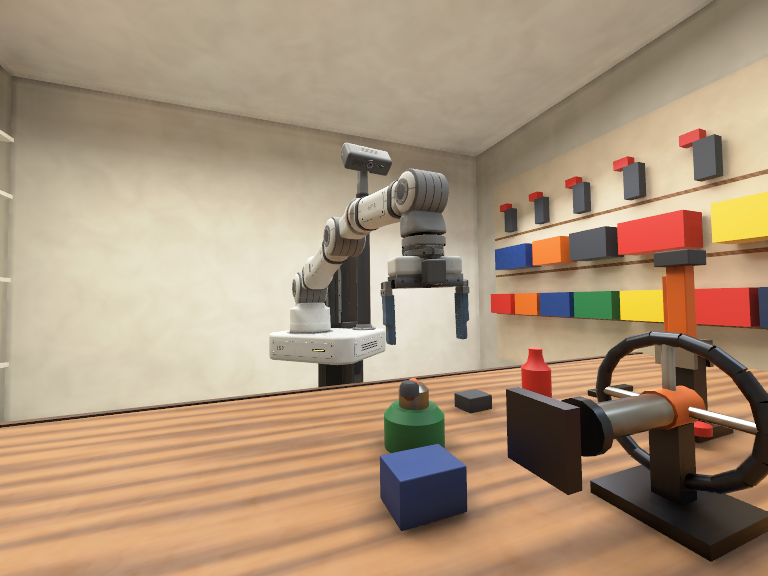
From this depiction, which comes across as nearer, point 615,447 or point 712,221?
point 615,447

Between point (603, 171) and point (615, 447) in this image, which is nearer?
point (615, 447)

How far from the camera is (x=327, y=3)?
2332 millimetres

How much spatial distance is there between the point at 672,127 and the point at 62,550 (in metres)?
3.75

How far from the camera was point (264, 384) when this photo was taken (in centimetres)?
372.6

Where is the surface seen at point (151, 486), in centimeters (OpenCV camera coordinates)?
(-29.3, 25.1, 41.1)

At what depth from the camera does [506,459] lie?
1.532 feet

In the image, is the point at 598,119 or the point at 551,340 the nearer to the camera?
the point at 598,119

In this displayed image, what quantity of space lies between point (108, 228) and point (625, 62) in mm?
5126

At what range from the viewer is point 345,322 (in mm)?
1309

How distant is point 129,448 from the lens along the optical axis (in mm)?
518

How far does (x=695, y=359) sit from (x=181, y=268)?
397.9 cm

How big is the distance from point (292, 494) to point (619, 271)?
342.1cm

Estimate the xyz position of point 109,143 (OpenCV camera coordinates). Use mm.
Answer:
(-2764, -1455, 3279)

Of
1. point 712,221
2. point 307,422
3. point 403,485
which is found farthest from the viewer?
point 712,221

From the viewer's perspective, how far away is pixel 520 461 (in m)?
0.30

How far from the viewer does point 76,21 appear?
2.45m

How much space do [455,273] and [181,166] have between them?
398.1cm

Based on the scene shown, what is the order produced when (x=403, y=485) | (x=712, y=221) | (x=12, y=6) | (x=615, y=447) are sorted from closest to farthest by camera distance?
(x=403, y=485) → (x=615, y=447) → (x=712, y=221) → (x=12, y=6)

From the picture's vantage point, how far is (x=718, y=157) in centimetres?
224.4

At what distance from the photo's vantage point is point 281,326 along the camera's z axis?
12.517ft

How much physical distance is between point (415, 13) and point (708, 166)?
235.5 cm

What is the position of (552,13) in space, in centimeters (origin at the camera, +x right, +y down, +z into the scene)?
(126.3, -205.7, 244.0)
